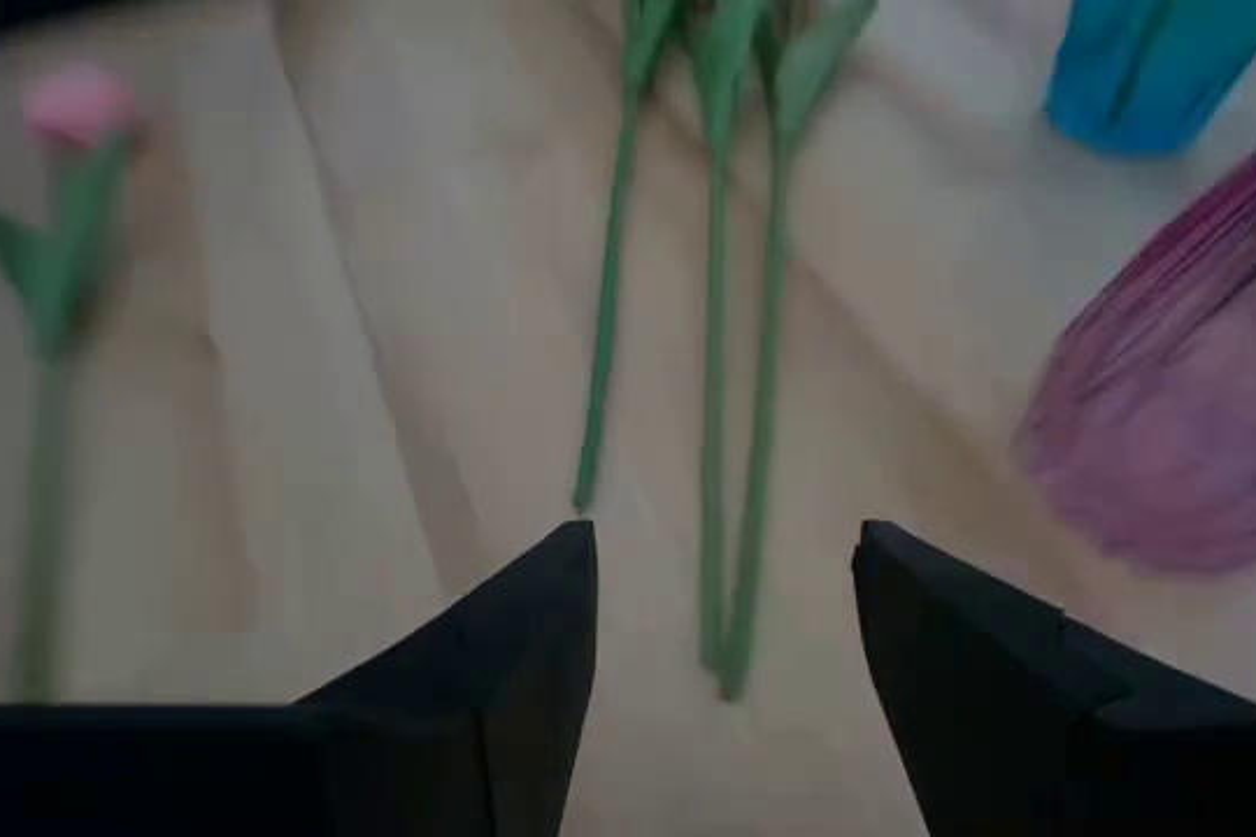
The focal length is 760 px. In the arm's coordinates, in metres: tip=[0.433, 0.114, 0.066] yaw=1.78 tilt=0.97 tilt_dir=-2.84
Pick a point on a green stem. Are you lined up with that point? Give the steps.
Green stem: at (33, 663)
Where the gripper would land if it went straight down: (751, 691)
Gap right in the picture ≈ -0.178 m
Gap up in the picture ≈ 0.009 m
Picture right, in the arm's axes = (cos(yaw), sin(yaw)) = (cos(1.78), sin(1.78)) = (-0.208, 0.978)
Picture up, in the arm's axes = (-sin(yaw), cos(yaw)) = (-0.978, -0.208)
Move = gap right · picture right + gap up · picture up = -0.178 · (-0.208, 0.978) + 0.009 · (-0.978, -0.208) = (0.028, -0.176) m
Target = tip + move = (0.433, 0.114) + (0.028, -0.176) = (0.461, -0.062) m
Length of the move = √(0.028² + (-0.176)²) = 0.178 m
Lined up (within 0.02 m)? 0.178 ≥ 0.02, so no
